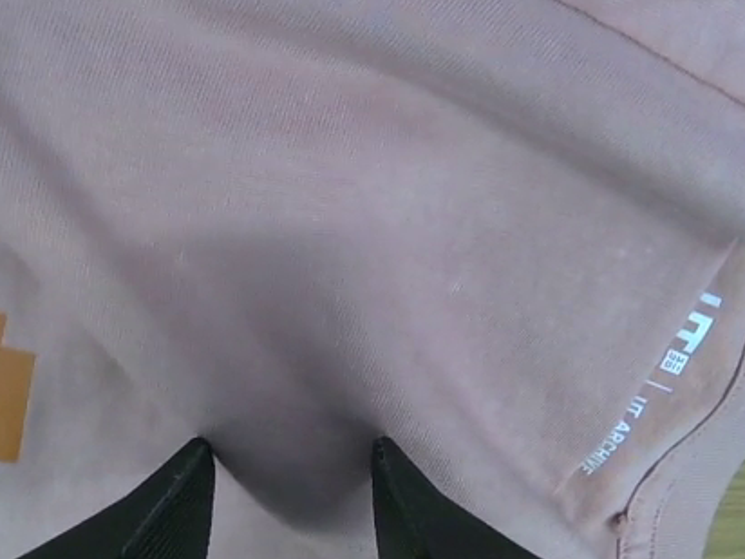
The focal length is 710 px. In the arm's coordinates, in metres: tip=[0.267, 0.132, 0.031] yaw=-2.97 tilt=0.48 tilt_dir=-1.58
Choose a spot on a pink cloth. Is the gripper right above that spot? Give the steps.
Pink cloth: pixel (367, 142)
Where the gripper would land: (285, 427)
Error right in the picture ≈ 0.019 m
Error up in the picture ≈ 0.062 m
Picture right, in the arm's axes = (cos(yaw), sin(yaw)) = (cos(-2.97), sin(-2.97)) = (-0.985, -0.171)
Picture up, in the arm's axes = (-sin(yaw), cos(yaw)) = (0.171, -0.985)
Move = error right · picture right + error up · picture up = 0.019 · (-0.985, -0.171) + 0.062 · (0.171, -0.985) = (-0.008, -0.064) m
Target = tip + move = (0.267, 0.132) + (-0.008, -0.064) = (0.259, 0.068) m
Distance to move = √((-0.008)² + (-0.064)²) = 0.064 m
Lined up (within 0.02 m)? 0.064 ≥ 0.02, so no
